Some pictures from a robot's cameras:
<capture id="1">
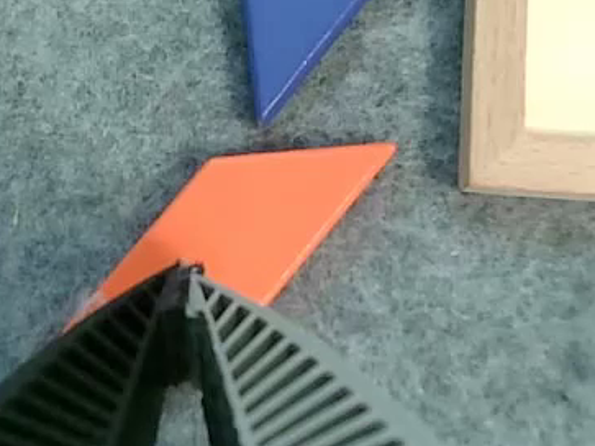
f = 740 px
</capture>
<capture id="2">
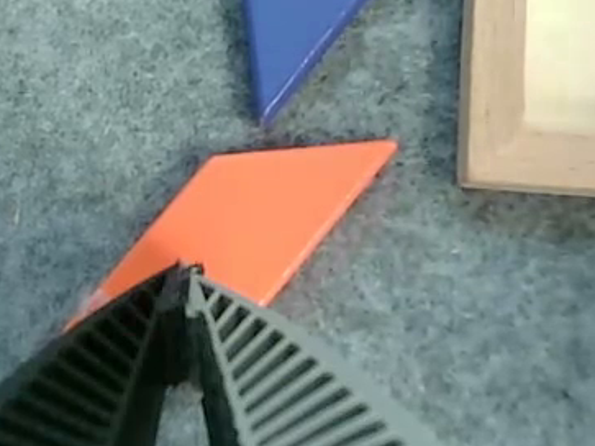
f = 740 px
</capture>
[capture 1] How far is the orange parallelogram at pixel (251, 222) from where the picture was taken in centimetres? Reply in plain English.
The depth is 13 centimeters.
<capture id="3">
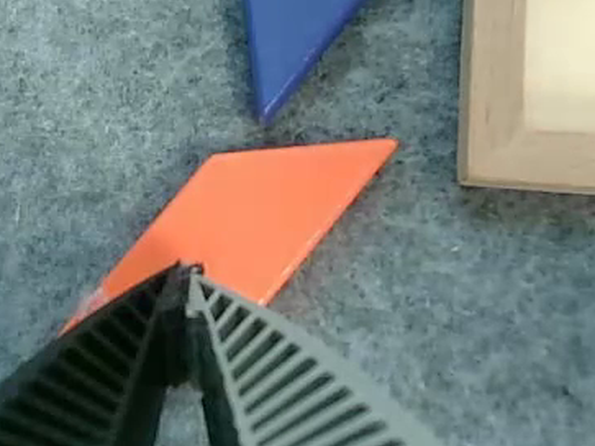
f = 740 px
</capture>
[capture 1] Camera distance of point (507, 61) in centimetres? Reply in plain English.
13 centimeters.
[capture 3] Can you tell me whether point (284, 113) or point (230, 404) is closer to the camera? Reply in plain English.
Should be point (230, 404).
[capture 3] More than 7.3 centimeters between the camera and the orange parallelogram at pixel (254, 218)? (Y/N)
Y
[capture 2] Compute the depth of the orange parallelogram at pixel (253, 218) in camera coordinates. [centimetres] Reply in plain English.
It's roughly 13 centimeters from the lens.
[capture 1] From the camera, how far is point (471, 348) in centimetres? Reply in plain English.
Looks like 14 centimeters.
